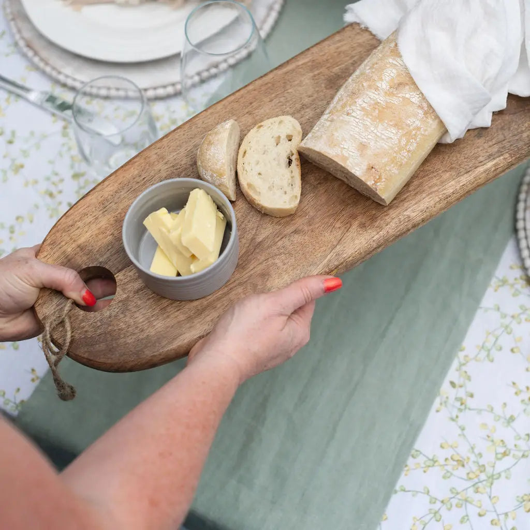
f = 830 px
the jute twine loop depth value: 61.4 cm
the small bread slice seen at <271, 166> z-depth: 67.0 cm
the crusty bread loaf seen at <376, 128> distance from lens: 64.8 cm
extra depth of the second clear glass seen at <111, 122> over the butter piece seen at <200, 223>: 22.3 cm
camera depth of the grey ceramic ramekin: 65.8 cm
the spot at pixel <454, 352> distance from viewpoint: 75.1 cm
which nearer the spot at pixel <255, 189> or the spot at pixel <445, 224>: The spot at pixel <255, 189>
